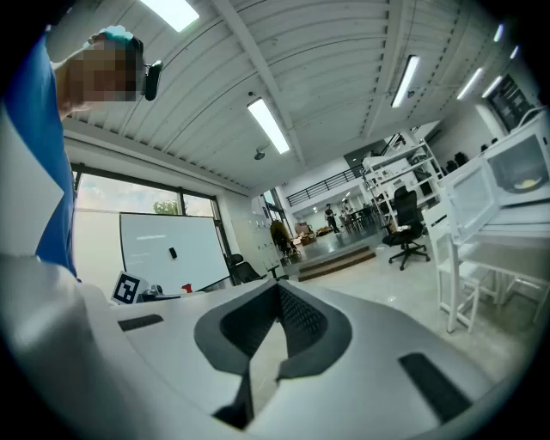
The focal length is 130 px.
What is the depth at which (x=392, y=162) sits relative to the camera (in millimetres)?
2423

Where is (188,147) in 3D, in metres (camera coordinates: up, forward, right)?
(1.196, 1.781, -1.460)

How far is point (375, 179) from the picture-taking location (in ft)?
8.119

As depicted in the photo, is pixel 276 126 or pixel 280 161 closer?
pixel 276 126

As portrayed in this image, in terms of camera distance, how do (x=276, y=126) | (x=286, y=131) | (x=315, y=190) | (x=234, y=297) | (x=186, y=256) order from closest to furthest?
(x=234, y=297)
(x=186, y=256)
(x=276, y=126)
(x=286, y=131)
(x=315, y=190)

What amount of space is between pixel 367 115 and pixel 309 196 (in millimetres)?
2858

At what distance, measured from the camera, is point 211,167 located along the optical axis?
2498mm

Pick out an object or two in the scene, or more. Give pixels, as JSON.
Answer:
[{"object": "microwave", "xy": [507, 184]}]

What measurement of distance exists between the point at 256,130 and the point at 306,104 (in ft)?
3.143

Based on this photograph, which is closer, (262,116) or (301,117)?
(262,116)

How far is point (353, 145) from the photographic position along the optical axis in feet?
9.926

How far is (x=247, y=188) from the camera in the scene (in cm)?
403.4

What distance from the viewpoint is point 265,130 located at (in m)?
1.637

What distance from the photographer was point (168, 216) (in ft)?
4.247

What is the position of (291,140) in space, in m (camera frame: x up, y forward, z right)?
(1.511, 2.285, 0.302)

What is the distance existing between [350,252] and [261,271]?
2.028 metres

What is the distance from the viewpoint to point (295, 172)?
3600mm

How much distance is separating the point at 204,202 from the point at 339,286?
327.9 centimetres
